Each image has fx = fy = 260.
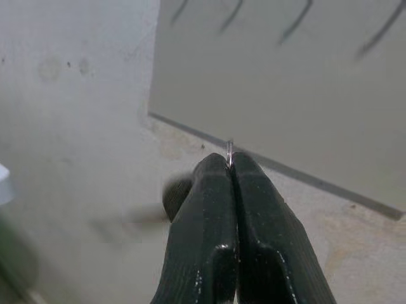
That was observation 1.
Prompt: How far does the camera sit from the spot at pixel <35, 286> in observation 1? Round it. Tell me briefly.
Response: 34 in or so.

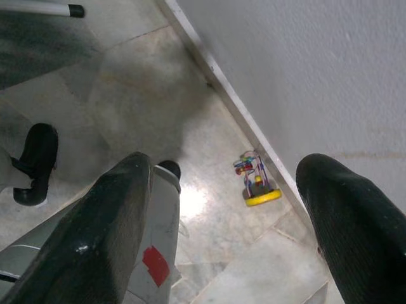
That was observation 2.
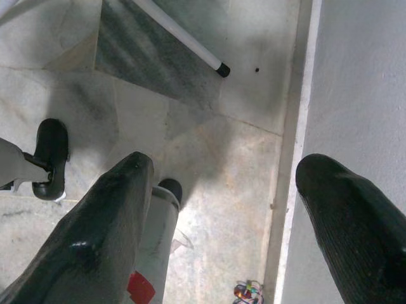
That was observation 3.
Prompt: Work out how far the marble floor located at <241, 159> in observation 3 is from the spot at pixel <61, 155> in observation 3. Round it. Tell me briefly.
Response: approx 17 in

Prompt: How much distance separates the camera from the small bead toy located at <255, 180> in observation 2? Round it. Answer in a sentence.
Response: The small bead toy located at <255, 180> in observation 2 sits about 25 in away.

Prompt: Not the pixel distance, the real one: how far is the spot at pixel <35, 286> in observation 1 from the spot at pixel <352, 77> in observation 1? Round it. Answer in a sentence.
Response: They're about 42 in apart.

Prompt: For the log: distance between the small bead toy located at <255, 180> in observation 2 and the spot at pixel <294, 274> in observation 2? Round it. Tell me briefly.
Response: approx 11 in

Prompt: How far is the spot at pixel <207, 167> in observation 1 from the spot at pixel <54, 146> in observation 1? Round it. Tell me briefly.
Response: Straight line: 21 in.

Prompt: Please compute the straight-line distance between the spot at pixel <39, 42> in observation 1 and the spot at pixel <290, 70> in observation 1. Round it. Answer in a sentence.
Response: It's about 17 in.

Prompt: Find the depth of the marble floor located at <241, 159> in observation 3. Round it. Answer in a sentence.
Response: The marble floor located at <241, 159> in observation 3 sits about 25 in away.

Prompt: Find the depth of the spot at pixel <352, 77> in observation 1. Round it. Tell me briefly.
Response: Roughly 8 in.

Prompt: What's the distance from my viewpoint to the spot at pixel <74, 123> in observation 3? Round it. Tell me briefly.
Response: Maybe 25 in.

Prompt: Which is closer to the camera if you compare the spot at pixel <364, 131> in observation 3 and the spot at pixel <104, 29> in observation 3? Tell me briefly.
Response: The spot at pixel <364, 131> in observation 3.

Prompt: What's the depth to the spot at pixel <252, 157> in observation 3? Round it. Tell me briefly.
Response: Looks like 25 in.

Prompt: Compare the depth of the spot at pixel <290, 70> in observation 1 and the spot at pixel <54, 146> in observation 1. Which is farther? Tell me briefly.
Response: Probably the spot at pixel <54, 146> in observation 1.

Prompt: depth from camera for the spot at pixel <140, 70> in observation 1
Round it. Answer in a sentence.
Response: I'd say 13 in.

